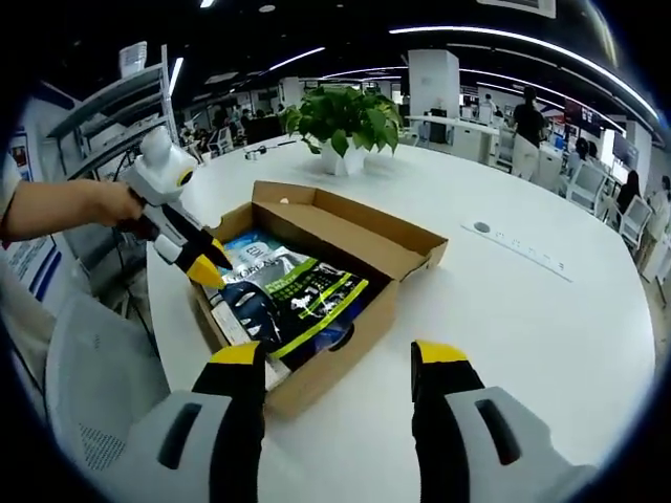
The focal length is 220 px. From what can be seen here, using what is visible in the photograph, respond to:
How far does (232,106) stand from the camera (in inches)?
193.94

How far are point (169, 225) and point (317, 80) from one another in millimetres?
7009

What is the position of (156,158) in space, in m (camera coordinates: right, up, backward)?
(-0.187, 0.093, -0.159)

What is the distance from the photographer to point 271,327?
0.185 metres

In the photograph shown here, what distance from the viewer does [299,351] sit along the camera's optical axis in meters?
0.168

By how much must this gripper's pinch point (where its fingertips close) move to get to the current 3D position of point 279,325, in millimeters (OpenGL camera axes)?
(-63, -15, -59)

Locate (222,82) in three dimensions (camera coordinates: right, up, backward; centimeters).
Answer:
(-328.7, 478.9, -440.6)

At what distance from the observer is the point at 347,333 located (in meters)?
0.166

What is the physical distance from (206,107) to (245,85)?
132.2cm

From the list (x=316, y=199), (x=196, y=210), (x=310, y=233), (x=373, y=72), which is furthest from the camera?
(x=373, y=72)

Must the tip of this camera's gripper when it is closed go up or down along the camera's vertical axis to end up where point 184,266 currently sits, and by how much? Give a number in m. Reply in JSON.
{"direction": "up", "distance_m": 0.034}

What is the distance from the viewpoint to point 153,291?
1.062 ft

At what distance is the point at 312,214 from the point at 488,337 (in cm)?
33.9

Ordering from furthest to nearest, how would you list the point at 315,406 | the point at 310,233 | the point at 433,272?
the point at 433,272, the point at 310,233, the point at 315,406

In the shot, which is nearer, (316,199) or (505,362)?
(505,362)

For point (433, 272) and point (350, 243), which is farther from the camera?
point (433, 272)

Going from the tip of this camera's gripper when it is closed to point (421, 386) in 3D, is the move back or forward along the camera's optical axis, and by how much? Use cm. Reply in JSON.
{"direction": "back", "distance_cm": 6.0}

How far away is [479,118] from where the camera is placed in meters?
3.553

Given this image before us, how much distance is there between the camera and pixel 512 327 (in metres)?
0.216

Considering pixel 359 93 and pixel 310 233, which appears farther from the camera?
pixel 359 93

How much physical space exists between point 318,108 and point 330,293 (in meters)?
0.496

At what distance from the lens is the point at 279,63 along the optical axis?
429.8 centimetres

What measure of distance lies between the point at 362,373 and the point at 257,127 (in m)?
3.244

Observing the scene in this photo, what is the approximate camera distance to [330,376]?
17.8 cm

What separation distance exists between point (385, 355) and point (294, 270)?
5.75 inches

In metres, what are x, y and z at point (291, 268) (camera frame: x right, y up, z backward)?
(-0.054, -0.026, -0.265)

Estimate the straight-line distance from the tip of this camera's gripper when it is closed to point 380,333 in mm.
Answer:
111
